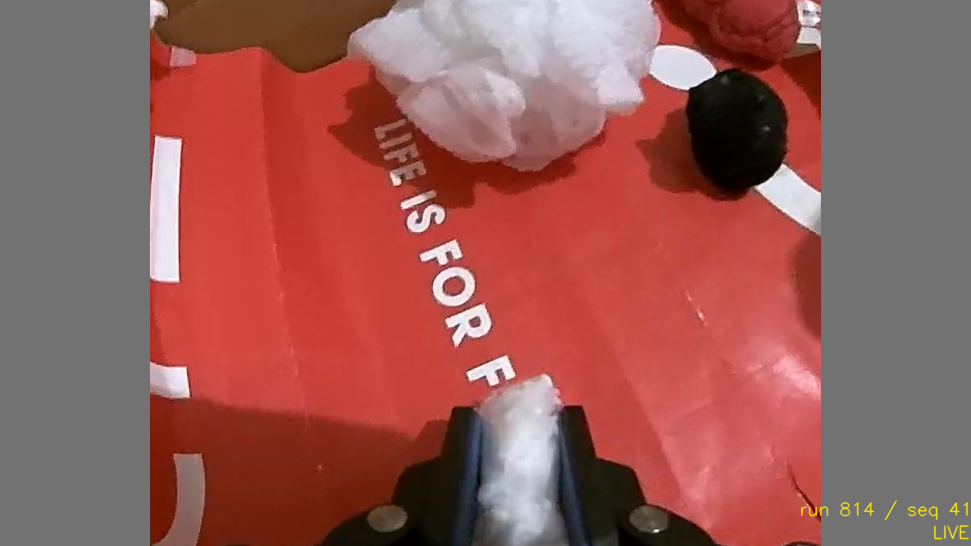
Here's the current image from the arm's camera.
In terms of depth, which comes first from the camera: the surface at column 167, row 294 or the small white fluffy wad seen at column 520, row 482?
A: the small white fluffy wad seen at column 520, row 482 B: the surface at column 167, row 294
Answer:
A
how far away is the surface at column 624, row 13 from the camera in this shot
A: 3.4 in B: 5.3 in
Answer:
B
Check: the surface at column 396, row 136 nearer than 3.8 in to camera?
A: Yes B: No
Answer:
B
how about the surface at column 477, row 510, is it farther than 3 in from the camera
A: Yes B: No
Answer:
A
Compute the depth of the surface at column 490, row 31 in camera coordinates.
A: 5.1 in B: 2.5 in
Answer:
A
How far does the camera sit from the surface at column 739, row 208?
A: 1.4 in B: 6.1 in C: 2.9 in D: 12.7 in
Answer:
B
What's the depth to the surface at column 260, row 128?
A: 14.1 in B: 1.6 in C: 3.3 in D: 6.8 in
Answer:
D
